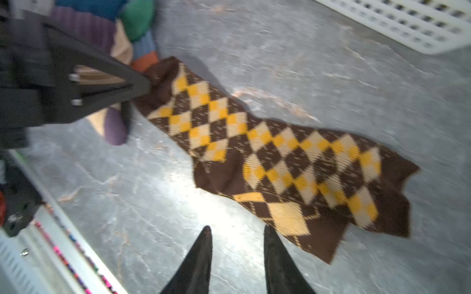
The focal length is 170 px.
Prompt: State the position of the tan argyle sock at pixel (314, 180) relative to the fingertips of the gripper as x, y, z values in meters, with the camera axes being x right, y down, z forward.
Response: (0.078, -0.016, 0.071)

